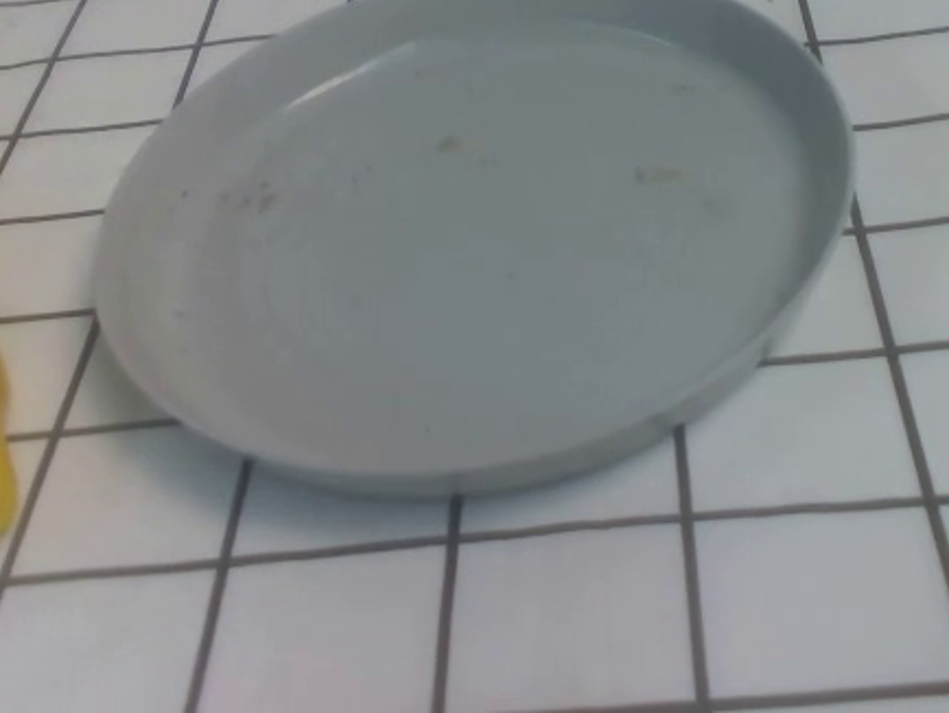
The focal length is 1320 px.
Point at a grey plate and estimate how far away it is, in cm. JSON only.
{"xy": [484, 221], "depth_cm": 36.6}
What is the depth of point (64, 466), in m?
0.33
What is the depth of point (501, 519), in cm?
29.9
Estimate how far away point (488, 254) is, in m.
0.36
